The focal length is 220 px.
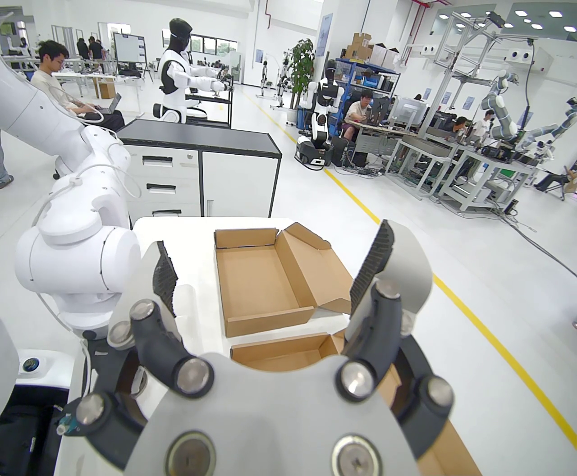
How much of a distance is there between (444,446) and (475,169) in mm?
4467

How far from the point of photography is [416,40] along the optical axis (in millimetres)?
5155

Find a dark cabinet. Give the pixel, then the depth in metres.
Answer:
(199, 140), 0.985 metres

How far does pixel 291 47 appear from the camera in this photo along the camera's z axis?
569.5 centimetres

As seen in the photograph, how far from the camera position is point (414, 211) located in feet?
9.685

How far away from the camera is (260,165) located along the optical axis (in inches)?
40.37

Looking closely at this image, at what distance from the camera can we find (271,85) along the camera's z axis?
6.098 meters

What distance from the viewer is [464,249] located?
236.7 centimetres

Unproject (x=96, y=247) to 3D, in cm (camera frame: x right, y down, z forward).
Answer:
(-18.0, 1.7, 21.5)

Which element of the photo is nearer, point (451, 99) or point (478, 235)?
point (478, 235)

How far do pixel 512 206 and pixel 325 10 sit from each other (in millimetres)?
5093

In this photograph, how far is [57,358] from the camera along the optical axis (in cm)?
62.8

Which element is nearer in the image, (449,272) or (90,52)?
(449,272)

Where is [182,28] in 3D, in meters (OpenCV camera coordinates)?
(-0.868, -1.882, 1.921)

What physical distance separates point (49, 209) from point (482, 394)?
1958mm

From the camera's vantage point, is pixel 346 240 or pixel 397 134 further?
pixel 397 134

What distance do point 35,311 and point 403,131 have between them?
16.389 ft

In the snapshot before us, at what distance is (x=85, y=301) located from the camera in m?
0.240
